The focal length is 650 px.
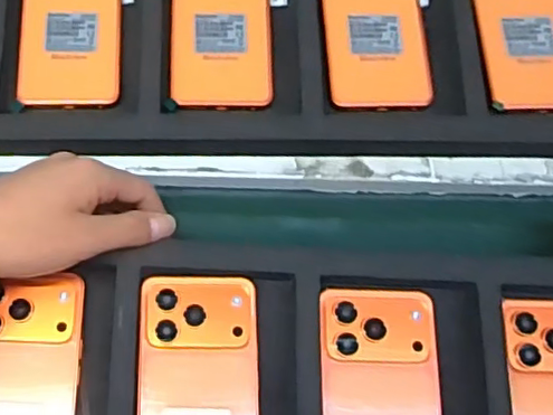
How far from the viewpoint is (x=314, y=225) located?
50.4cm

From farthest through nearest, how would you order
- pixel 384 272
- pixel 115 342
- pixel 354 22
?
1. pixel 354 22
2. pixel 384 272
3. pixel 115 342

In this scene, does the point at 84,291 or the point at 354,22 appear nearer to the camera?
the point at 84,291

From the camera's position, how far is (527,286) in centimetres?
45.5

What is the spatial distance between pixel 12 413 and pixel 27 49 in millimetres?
263

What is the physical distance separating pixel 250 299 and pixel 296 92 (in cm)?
15.8

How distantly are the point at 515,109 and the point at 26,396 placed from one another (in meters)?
0.40

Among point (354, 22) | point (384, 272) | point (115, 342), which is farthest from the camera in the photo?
point (354, 22)

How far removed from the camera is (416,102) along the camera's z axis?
0.51m

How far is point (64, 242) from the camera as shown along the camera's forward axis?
37.1cm

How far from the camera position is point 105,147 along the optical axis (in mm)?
455

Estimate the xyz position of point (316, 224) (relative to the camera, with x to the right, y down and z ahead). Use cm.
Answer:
(2.8, 1.4, 50.4)

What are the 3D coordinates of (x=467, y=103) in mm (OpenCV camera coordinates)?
(132, -72, 496)

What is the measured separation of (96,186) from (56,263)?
5.5 centimetres

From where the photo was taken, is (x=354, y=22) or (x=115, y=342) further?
(x=354, y=22)

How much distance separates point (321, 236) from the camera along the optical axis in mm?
490

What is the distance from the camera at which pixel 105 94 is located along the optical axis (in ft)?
1.56

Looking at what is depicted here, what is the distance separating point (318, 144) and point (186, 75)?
11.1cm

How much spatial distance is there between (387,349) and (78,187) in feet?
0.72

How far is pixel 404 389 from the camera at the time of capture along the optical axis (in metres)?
0.42

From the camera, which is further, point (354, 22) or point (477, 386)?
point (354, 22)

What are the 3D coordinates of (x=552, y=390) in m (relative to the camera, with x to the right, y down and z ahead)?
(0.170, 0.117, 0.435)

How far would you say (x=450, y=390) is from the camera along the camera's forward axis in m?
0.42
